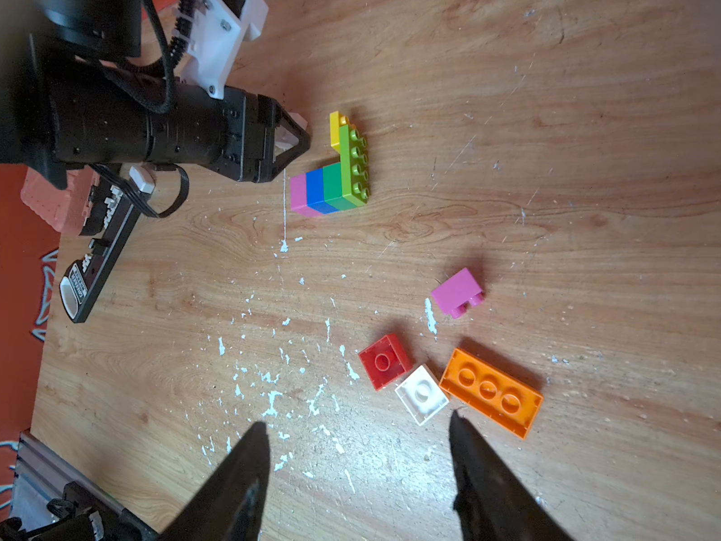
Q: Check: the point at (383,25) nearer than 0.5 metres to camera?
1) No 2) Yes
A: 2)
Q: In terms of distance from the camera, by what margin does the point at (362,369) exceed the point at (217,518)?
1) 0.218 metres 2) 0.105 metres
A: 1)
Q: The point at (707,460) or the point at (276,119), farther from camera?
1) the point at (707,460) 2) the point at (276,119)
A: 2)
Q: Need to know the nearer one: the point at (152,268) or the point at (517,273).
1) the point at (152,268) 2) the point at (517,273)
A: 2)
